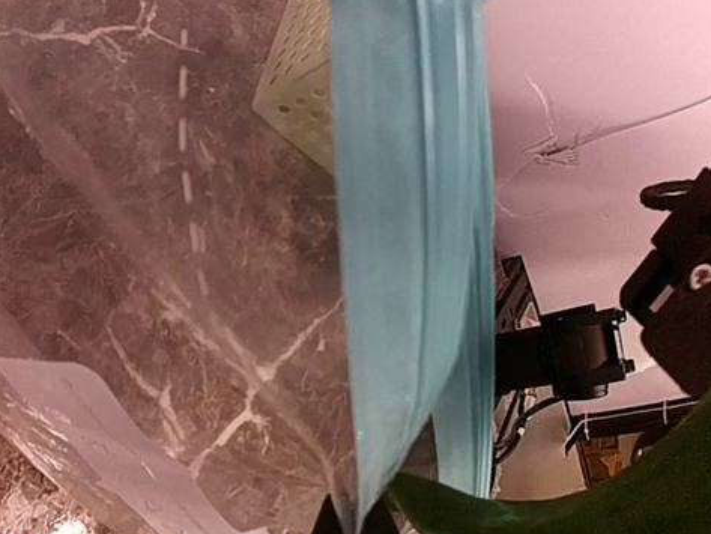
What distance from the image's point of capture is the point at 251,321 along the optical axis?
0.282 m

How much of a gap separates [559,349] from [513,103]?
33.9 centimetres

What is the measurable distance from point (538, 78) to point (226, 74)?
0.440 m

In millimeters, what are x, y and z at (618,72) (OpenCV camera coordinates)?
(324, -232, 544)

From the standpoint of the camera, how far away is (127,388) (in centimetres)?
21.6

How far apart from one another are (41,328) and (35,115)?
10.2cm

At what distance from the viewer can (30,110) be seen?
0.672ft

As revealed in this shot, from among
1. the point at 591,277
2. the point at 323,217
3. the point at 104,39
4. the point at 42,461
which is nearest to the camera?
the point at 42,461

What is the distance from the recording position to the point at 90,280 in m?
0.218

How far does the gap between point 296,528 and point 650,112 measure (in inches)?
23.21

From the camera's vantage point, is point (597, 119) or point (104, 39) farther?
point (597, 119)

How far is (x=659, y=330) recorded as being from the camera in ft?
0.320

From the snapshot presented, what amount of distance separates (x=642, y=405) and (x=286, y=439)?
24.96 inches

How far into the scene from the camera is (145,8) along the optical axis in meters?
0.270

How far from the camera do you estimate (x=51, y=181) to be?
0.209 m

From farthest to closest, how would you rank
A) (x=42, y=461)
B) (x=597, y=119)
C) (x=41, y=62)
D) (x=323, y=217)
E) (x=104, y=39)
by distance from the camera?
(x=597, y=119), (x=323, y=217), (x=104, y=39), (x=41, y=62), (x=42, y=461)

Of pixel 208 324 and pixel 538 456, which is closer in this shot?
pixel 208 324

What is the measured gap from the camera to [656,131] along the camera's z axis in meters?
0.552

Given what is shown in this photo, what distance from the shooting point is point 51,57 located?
217mm

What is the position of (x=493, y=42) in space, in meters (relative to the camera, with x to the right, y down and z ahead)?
(0.178, -0.283, 0.598)

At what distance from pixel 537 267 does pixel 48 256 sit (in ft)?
2.118

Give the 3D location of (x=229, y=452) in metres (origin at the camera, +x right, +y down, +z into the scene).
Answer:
(-0.062, 0.093, 0.242)
